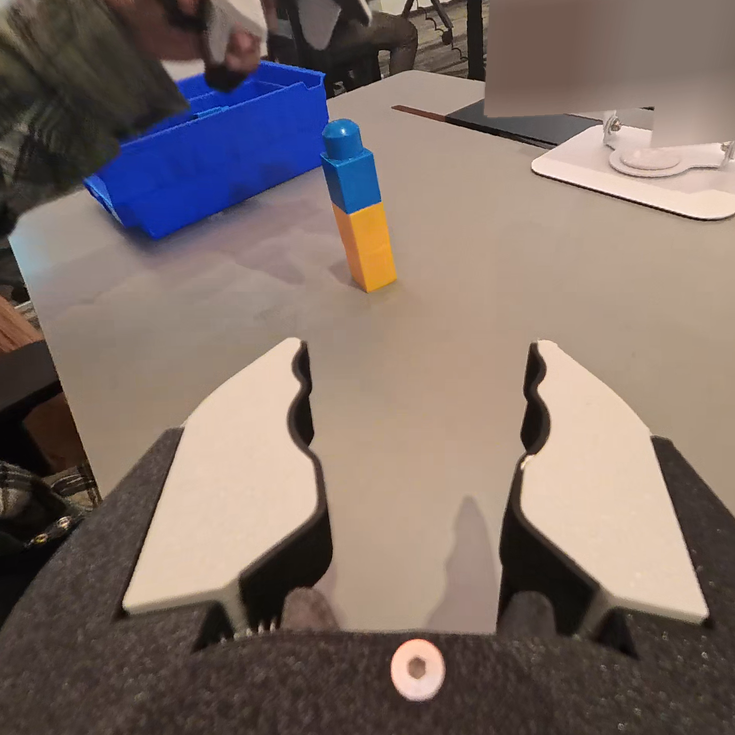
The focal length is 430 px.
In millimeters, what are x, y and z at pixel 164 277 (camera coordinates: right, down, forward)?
(-206, -94, 482)

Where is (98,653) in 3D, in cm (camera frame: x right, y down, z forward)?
(-3.3, 3.6, 5.8)

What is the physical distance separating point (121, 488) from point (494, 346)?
276 mm

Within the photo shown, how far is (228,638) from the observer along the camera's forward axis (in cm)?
6.6

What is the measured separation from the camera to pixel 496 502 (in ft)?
0.766

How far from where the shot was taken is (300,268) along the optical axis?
1.457 ft

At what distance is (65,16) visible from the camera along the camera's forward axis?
12.90 inches

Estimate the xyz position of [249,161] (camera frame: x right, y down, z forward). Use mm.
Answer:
(-139, -253, 554)

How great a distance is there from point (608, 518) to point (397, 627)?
172 mm

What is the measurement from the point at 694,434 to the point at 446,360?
0.541 ft

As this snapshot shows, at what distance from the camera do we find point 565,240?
0.388m

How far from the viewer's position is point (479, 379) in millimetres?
297

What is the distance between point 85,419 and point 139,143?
0.293 m

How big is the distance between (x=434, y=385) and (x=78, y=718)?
0.265 metres

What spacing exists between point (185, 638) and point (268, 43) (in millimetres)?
2685

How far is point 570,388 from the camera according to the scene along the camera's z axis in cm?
9.8

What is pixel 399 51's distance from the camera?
2.389m

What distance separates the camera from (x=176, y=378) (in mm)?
366
